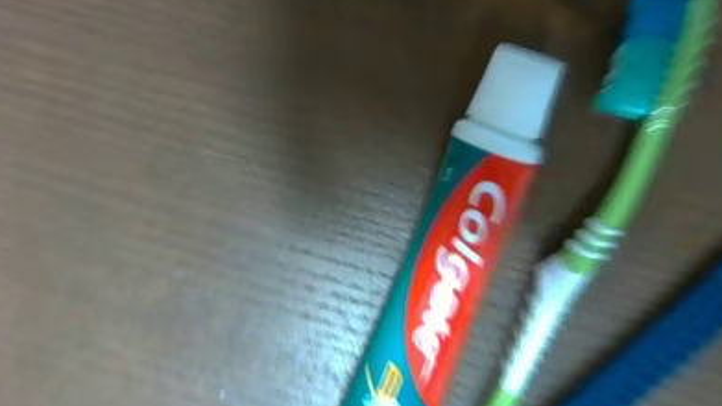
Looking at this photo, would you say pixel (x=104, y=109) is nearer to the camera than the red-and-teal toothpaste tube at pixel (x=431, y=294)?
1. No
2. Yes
1
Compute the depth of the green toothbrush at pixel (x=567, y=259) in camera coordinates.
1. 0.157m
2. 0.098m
1
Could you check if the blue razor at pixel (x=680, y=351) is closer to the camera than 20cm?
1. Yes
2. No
1
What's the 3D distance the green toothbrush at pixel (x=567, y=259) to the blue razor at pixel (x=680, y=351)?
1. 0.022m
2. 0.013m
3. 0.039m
3
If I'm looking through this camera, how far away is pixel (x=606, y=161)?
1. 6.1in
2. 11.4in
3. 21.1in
1
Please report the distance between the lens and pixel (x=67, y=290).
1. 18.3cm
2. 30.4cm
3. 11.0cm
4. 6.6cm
1
